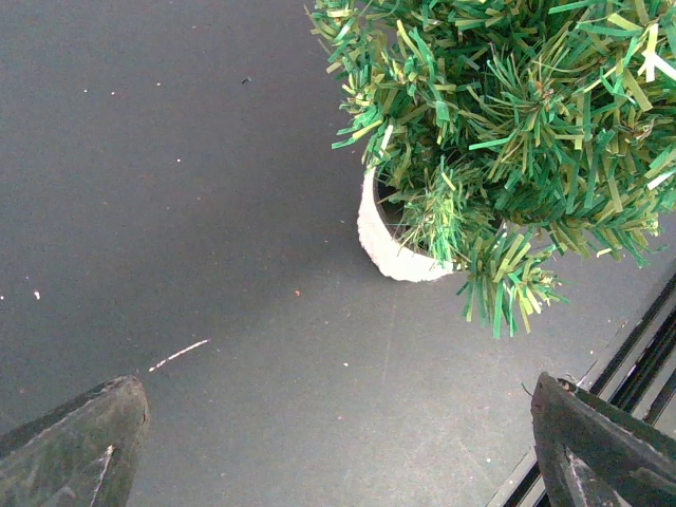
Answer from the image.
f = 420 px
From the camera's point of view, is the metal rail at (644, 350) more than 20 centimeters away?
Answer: Yes
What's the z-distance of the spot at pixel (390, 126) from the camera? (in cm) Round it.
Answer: 16 centimeters
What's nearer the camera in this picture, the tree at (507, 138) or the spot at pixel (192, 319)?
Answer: The tree at (507, 138)
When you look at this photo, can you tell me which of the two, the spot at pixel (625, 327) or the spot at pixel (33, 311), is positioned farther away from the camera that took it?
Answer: The spot at pixel (625, 327)
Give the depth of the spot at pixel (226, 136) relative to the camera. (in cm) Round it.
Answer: 34 centimeters
